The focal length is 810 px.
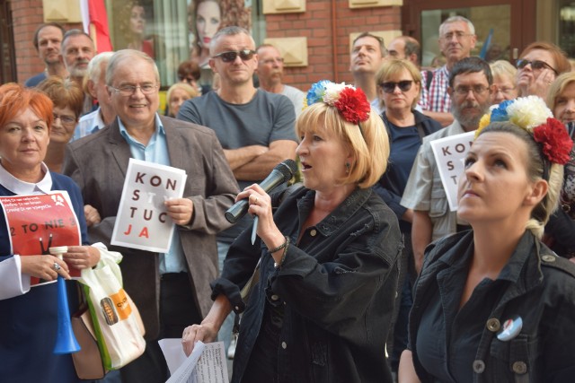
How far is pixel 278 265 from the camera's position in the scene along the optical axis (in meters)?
2.97

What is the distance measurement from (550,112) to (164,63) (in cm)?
915

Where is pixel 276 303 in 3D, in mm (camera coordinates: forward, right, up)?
(3186, -44, -444)

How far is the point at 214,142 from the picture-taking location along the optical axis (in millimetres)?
4797

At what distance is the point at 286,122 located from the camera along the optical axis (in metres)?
5.63

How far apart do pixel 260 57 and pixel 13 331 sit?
4.60 meters

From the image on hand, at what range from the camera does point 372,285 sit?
10.0ft

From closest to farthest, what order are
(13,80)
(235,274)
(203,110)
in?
(235,274) < (203,110) < (13,80)

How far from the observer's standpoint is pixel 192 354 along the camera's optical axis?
309 centimetres

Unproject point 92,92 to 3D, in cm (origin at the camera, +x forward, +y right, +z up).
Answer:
(607, -147, 74)

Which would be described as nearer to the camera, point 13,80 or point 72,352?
point 72,352

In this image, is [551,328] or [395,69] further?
[395,69]

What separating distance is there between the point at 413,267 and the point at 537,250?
3.26m

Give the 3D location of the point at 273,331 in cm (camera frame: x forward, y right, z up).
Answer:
(321, -6, -56)

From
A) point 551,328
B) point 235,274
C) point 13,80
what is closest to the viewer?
point 551,328

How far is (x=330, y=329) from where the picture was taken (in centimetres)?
302

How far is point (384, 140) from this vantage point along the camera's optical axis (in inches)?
132

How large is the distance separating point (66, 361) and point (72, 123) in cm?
208

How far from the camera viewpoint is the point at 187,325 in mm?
4691

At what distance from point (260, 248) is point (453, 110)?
8.16 feet

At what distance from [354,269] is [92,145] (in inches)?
84.4

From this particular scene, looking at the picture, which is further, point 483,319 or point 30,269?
point 30,269

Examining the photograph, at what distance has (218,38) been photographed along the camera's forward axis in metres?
5.94
